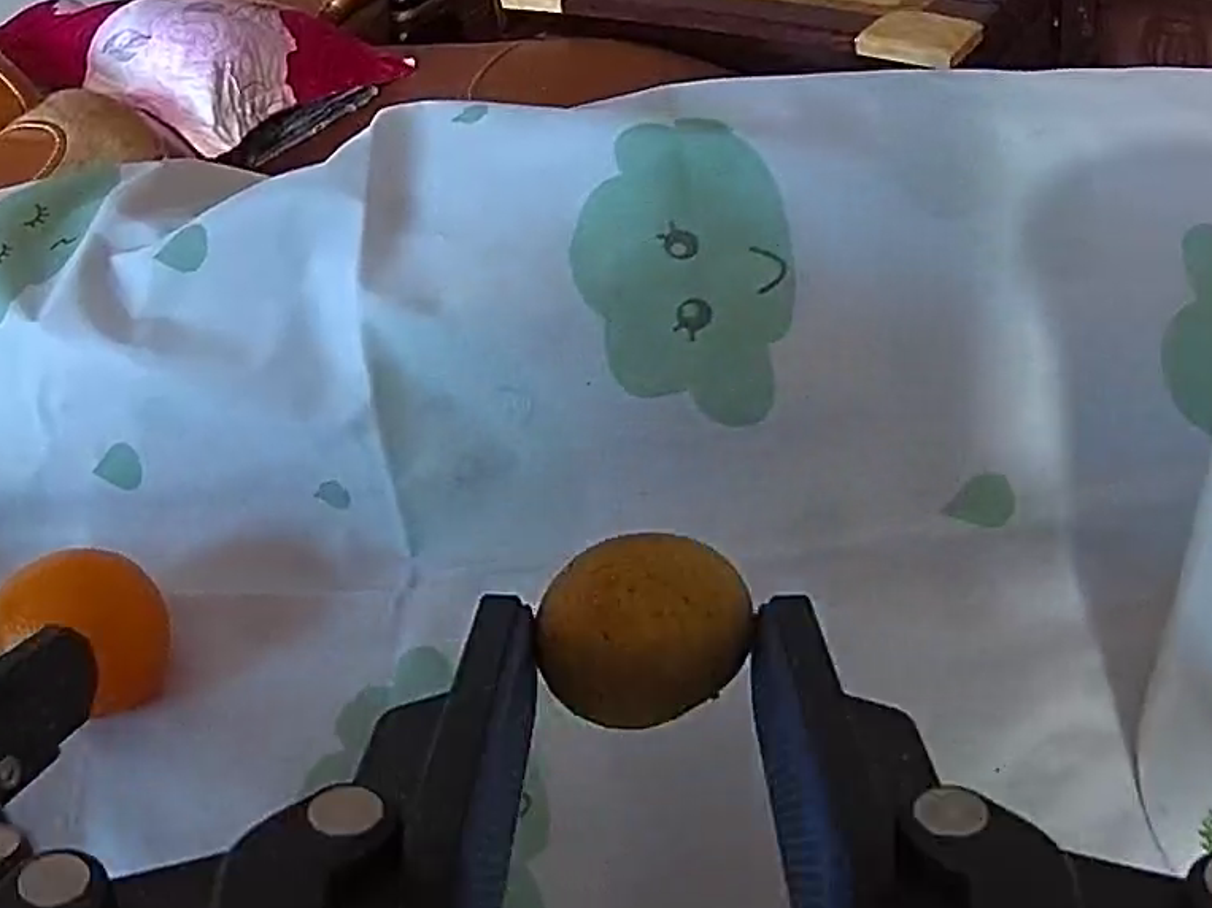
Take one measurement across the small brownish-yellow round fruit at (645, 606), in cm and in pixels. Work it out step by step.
Real span: about 2.5 cm
Endpoints: (645, 534), (645, 729)
Span in the image = 729 - 534 = 195 px
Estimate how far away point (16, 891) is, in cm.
6.0
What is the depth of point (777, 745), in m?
0.097
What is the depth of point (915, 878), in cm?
7.0
